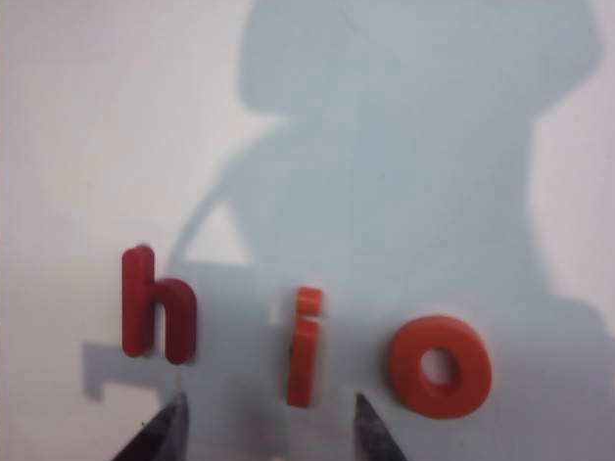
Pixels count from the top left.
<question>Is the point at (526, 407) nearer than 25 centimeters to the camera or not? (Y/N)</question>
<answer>Y</answer>
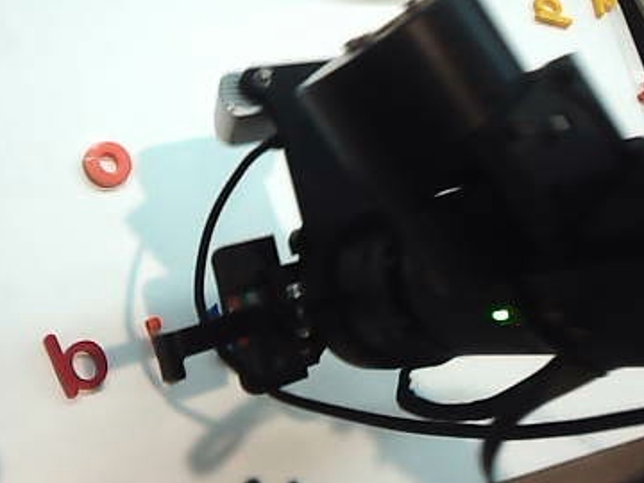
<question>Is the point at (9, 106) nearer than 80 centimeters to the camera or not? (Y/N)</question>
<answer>Y</answer>
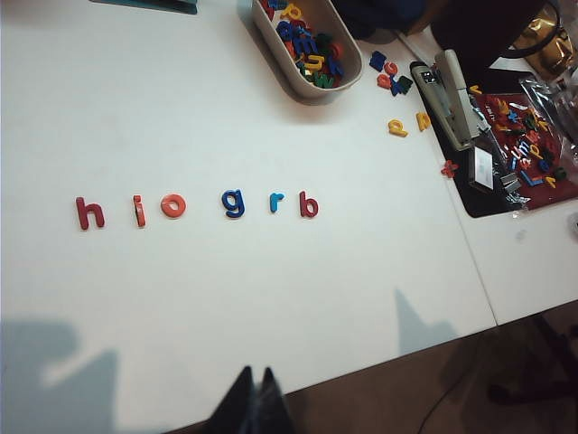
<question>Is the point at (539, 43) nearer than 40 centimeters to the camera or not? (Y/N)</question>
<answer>N</answer>
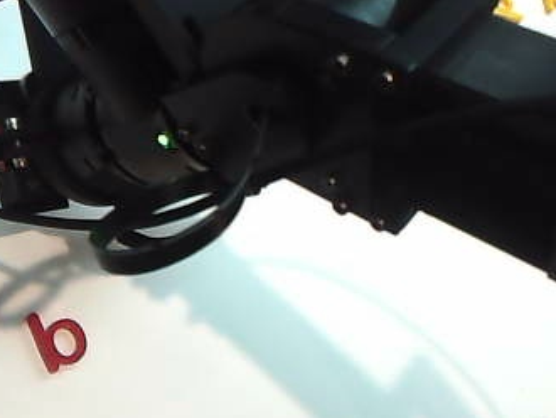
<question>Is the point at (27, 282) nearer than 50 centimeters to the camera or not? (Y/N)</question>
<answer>Y</answer>
